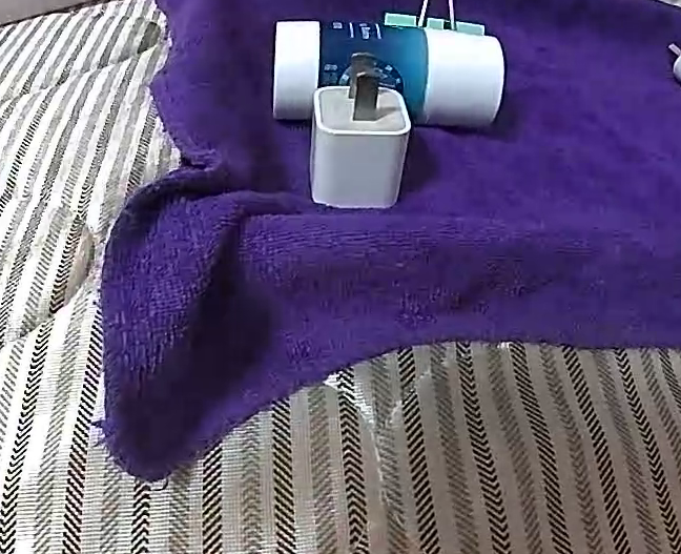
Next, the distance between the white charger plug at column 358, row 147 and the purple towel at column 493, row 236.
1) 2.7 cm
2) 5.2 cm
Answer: 2
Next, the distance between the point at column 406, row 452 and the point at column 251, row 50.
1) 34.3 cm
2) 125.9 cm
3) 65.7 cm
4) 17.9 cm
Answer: 4
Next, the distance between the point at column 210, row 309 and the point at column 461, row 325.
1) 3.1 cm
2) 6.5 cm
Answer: 2
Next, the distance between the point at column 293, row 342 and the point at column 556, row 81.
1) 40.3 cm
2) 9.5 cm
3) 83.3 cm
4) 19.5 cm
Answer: 4
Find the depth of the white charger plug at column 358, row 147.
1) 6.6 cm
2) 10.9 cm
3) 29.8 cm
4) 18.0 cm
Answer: 4
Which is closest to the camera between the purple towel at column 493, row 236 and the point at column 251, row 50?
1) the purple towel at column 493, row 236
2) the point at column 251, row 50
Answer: 1
